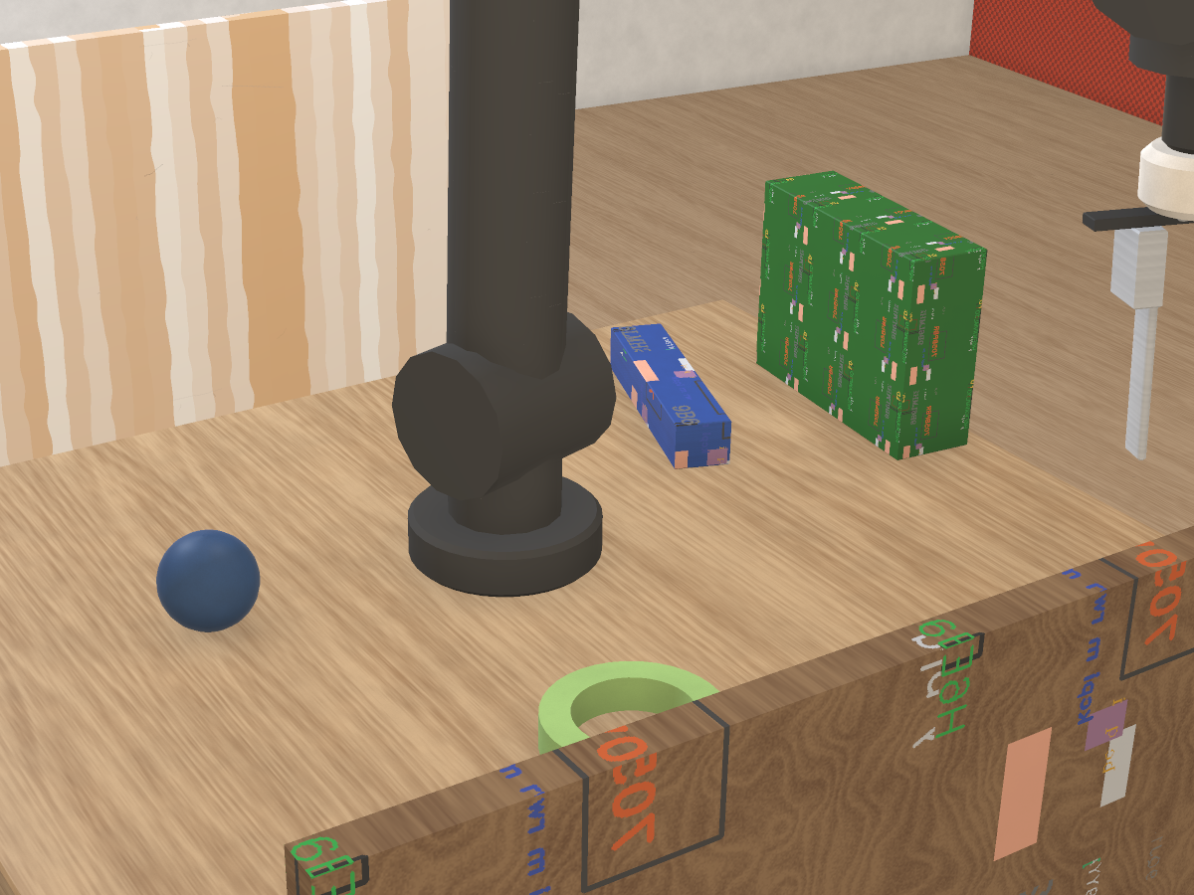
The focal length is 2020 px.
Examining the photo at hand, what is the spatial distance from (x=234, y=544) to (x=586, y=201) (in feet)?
10.211

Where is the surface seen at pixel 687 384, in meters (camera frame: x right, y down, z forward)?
(0.072, -0.050, 1.604)

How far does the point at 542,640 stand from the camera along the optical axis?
1.319 metres

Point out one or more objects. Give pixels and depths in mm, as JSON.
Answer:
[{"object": "ball", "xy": [208, 581], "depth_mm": 1283}]

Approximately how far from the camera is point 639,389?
1634 millimetres

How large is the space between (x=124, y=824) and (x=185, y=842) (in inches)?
1.58

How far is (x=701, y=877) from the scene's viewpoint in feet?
2.434

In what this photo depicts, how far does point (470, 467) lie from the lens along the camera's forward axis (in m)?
1.336

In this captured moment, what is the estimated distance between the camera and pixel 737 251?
408.4cm

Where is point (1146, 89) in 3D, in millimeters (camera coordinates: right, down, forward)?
(1350, -881, 4953)

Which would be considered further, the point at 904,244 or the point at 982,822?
the point at 904,244

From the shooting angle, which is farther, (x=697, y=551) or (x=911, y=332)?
(x=911, y=332)

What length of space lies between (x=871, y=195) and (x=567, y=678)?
585 mm

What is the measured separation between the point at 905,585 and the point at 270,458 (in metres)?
0.501

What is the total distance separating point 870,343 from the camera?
157.3 cm

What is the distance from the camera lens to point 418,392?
1.346 metres

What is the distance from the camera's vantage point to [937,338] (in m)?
1.539

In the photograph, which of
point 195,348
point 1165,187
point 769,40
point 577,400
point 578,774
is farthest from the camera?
point 769,40
